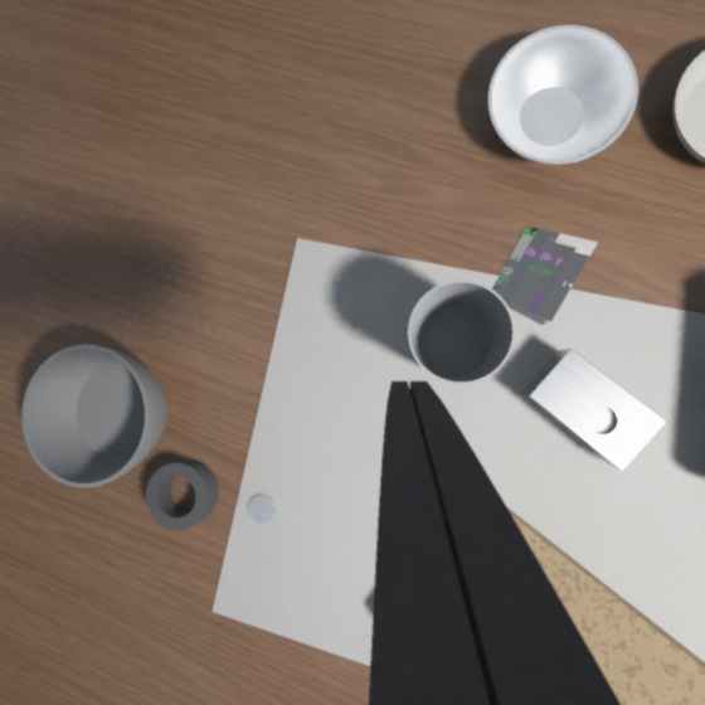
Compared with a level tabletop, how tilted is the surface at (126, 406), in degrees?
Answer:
approx. 0 deg
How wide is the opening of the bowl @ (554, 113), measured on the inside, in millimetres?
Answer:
approx. 90 mm
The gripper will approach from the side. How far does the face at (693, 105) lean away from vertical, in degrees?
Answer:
approx. 90 deg
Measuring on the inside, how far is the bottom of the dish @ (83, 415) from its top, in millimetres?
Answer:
approx. 40 mm
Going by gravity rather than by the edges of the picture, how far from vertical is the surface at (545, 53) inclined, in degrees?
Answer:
approx. 40 deg
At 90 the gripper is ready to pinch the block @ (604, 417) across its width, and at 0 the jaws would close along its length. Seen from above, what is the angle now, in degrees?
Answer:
approx. 40 deg
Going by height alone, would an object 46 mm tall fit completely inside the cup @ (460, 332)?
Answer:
yes
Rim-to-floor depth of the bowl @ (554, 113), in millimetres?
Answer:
approx. 27 mm
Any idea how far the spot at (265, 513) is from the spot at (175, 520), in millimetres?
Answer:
approx. 68 mm
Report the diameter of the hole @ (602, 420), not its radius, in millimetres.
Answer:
approx. 19 mm
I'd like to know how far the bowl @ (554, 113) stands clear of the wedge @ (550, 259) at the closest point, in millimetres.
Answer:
approx. 43 mm
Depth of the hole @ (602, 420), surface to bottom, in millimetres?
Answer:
approx. 5 mm
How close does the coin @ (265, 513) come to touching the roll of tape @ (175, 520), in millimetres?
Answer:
approx. 27 mm
